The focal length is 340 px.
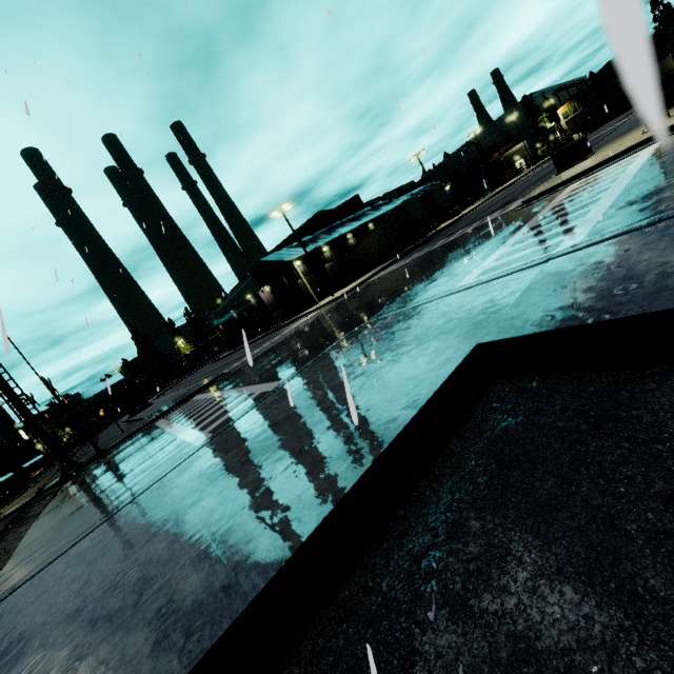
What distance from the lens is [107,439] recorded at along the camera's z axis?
1157 inches

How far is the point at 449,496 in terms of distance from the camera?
8.98ft

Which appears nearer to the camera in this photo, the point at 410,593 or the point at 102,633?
the point at 410,593

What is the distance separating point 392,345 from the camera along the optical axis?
584 cm

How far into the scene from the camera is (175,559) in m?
3.26

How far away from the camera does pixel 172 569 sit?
3.14 m

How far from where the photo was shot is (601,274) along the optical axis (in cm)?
379

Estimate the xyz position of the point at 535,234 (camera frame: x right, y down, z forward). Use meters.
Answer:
(5.30, -2.74, 9.00)

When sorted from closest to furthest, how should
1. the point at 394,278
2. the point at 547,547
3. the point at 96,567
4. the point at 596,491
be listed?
the point at 547,547 → the point at 596,491 → the point at 96,567 → the point at 394,278

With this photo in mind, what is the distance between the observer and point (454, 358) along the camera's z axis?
392cm

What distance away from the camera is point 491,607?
186 centimetres

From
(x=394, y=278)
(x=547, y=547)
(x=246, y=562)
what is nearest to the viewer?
(x=547, y=547)

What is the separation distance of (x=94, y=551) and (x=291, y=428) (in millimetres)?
3248

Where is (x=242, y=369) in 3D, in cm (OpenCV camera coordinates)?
(-565, 192, 2019)

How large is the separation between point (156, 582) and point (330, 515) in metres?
1.87

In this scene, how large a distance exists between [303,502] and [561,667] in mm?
1922

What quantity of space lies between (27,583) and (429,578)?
634 cm

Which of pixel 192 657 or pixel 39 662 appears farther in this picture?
pixel 39 662

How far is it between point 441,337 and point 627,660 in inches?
145

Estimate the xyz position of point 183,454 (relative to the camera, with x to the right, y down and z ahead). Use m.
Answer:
(-3.82, 2.92, 8.39)

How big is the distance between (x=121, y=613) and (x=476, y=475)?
3.28 metres

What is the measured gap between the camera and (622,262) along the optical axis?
3756mm

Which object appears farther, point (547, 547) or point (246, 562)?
point (246, 562)
